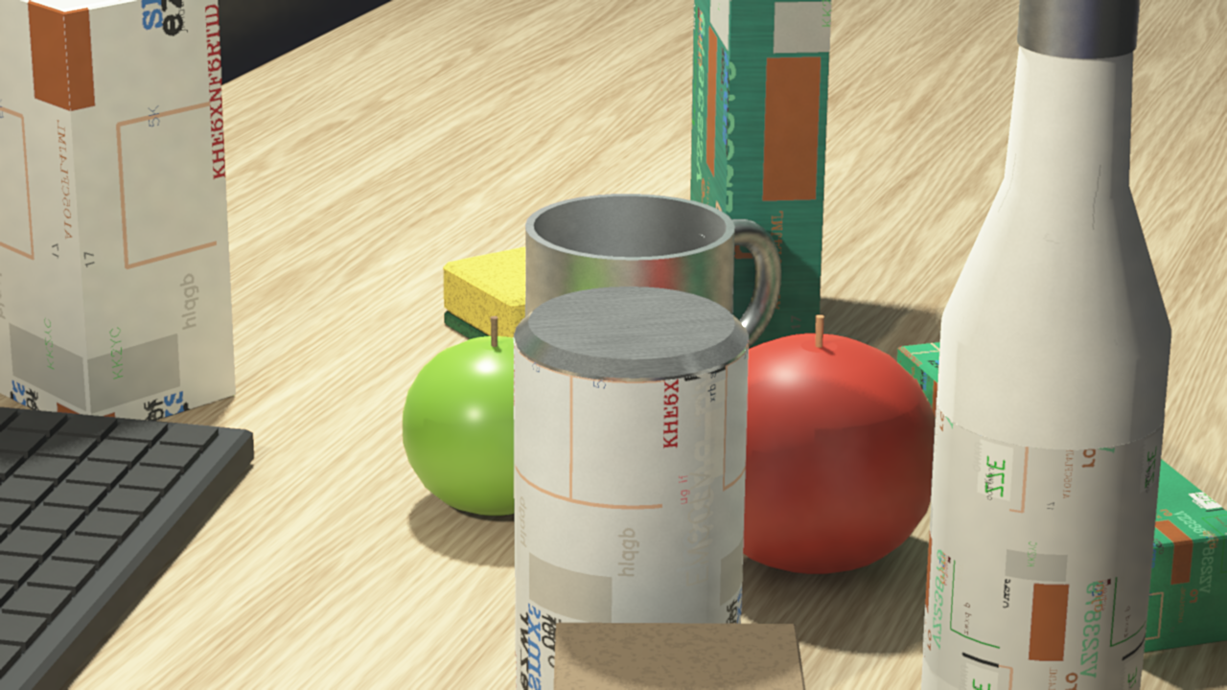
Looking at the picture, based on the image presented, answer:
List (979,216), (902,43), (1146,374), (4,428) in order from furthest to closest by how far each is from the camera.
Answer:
1. (902,43)
2. (979,216)
3. (4,428)
4. (1146,374)

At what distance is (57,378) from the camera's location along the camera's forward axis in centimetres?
97.9

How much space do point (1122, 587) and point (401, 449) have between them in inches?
13.40

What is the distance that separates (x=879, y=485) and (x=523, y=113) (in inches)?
22.91

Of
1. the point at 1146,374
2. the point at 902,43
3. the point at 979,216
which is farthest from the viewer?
the point at 902,43

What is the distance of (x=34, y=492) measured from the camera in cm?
88.9

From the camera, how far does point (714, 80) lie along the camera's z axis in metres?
1.030

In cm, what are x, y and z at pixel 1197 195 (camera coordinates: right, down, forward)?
(27.6, -7.1, 125.8)

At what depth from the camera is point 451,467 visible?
88.7 cm

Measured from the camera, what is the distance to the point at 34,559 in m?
0.841

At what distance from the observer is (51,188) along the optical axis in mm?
949

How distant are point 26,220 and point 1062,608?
0.442 meters

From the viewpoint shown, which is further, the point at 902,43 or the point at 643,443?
the point at 902,43

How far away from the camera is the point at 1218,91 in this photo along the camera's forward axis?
1.429 m

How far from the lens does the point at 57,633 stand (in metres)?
0.800

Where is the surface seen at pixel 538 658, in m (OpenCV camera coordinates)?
(-0.022, 0.090, 0.761)

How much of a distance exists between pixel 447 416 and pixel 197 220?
152 mm

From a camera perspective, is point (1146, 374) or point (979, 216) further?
point (979, 216)

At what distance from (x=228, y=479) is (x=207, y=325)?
0.088m

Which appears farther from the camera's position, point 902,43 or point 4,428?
point 902,43

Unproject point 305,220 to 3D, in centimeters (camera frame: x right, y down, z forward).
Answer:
(-14.0, -5.7, 121.2)

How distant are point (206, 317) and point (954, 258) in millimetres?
351

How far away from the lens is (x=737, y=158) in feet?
3.300
